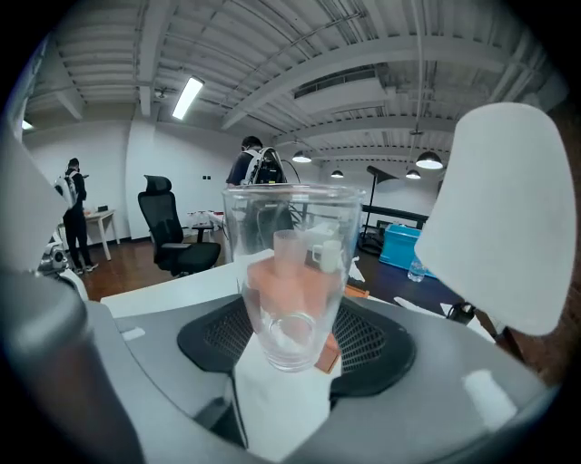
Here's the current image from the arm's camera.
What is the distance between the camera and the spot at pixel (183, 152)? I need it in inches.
98.8in.
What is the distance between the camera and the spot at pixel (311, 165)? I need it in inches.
209.2in.
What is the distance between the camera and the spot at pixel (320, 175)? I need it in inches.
219.6in.
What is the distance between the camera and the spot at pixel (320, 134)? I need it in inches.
132.1in.
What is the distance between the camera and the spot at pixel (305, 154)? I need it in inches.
138.9in.
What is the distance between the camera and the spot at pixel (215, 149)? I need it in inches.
120.9in.
